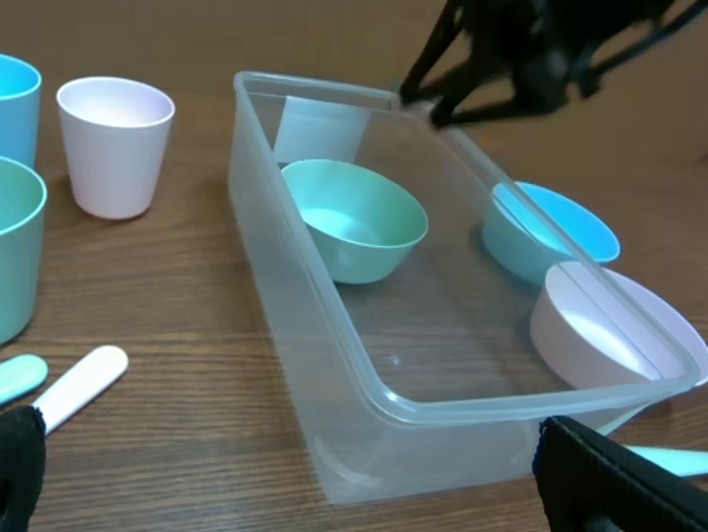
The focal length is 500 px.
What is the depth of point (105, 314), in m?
0.304
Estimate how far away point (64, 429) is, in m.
0.244
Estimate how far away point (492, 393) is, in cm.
33.4
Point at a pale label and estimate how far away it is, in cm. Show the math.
Position in the image: (317, 130)
Opposite edges: (278, 128), (361, 140)
Size in the image = sqrt((361 - 278)^2 + (140 - 128)^2) = 84 px
Actual size: about 7.9 cm
Distance = focal length * actual size / size in the image = 500 * 7.9 / 84 = 47.0 cm
